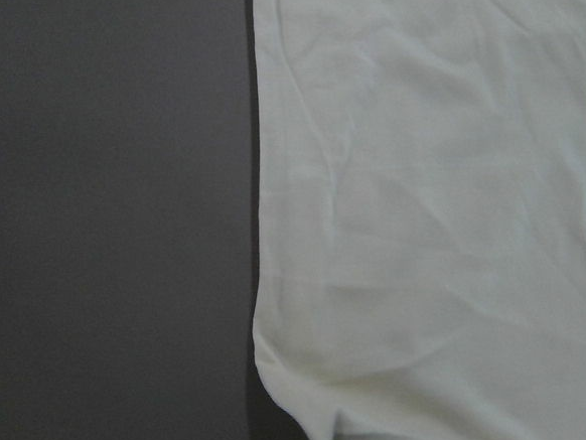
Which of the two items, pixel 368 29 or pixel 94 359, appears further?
pixel 368 29

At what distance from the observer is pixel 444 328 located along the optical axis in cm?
18.5

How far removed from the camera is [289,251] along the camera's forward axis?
0.590ft

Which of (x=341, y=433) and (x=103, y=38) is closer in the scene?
(x=341, y=433)

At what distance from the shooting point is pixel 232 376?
0.554 feet

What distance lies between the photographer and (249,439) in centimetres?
16.6

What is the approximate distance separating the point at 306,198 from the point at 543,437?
13.2 centimetres

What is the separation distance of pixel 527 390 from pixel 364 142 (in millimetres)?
119

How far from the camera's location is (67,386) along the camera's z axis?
0.160m

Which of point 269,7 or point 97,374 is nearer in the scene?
point 97,374

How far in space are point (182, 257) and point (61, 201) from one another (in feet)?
0.157

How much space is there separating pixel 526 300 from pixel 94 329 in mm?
169

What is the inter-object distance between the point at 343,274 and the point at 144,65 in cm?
11.3

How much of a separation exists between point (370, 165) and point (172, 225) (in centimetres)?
8.2

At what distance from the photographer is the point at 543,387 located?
188 mm

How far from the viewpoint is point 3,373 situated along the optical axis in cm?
15.7

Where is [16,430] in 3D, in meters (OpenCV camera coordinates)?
(-0.093, 0.071, 0.155)

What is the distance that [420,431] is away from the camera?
0.171 meters

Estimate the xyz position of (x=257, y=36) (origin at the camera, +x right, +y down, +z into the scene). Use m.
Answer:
(-0.015, -0.075, 0.193)

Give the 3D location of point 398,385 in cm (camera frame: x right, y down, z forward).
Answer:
(3.9, 6.2, 17.4)

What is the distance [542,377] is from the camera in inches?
7.43
